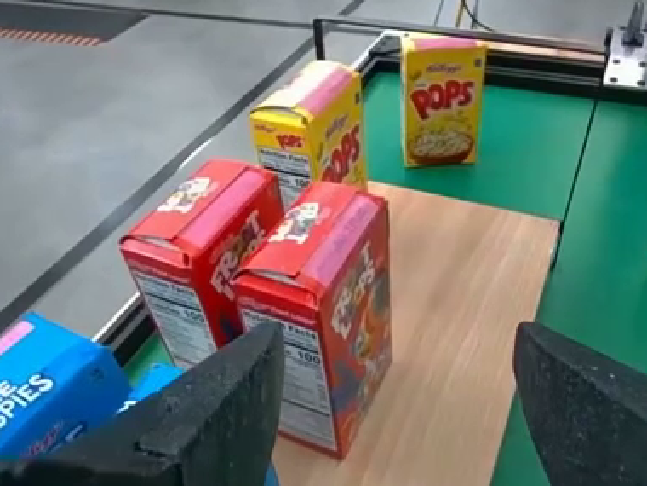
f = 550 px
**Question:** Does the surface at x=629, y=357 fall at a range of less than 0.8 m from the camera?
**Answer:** Yes.

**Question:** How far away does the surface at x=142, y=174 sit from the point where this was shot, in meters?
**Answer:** 2.238 m.

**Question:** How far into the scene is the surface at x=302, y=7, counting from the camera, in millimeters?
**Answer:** 3487 mm.

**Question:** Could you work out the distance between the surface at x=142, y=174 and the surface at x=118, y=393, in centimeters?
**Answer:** 214.7 cm.

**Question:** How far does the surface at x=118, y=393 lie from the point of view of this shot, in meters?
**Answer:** 0.216 m.

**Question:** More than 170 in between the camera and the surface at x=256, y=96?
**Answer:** No.

